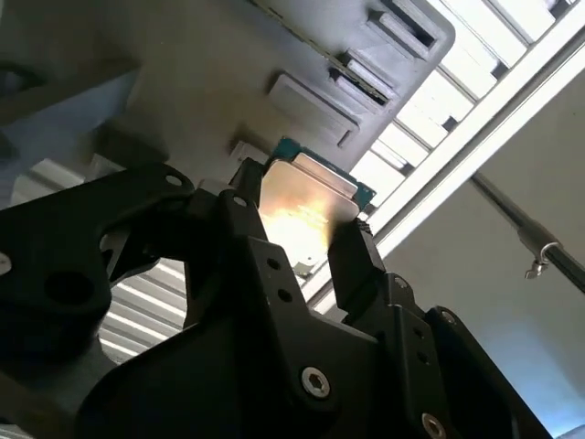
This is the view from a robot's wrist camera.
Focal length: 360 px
How far into the scene is the surface at x=409, y=154, counting from the camera? -> About 249mm
Looking at this photo, what's the depth of the surface at x=328, y=159? -> About 243mm
Please tell me the depth of the surface at x=529, y=230 as seen from the camera. -> About 417mm
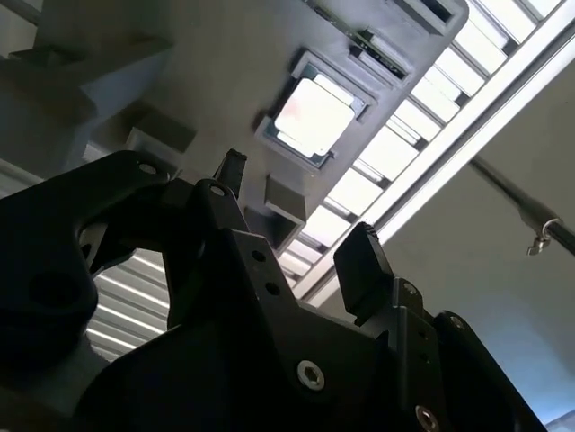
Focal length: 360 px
How far into the scene is the surface at x=559, y=124, counting from the camera? -> About 1090mm
Looking at this photo, what's the depth of the surface at x=340, y=406? -> About 66mm
Please tell me the depth of the surface at x=92, y=27 as seen from the camera. -> About 215mm
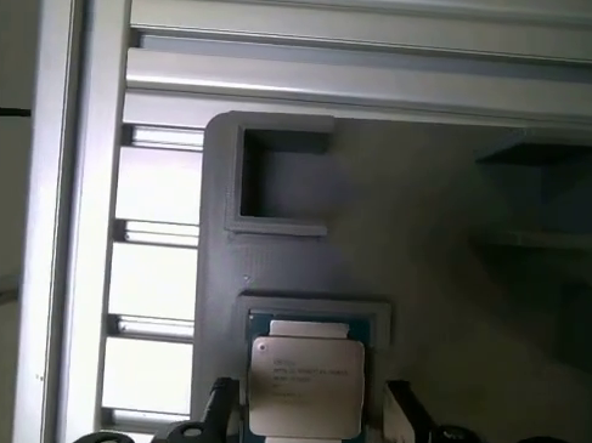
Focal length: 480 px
How far into the scene is the surface at x=254, y=67, counting from the camera? -> About 198mm
Looking at this photo, what's the depth of the surface at x=164, y=353? -> About 193mm
Please tell me the depth of the surface at x=272, y=317 as seen from the camera. -> About 178mm
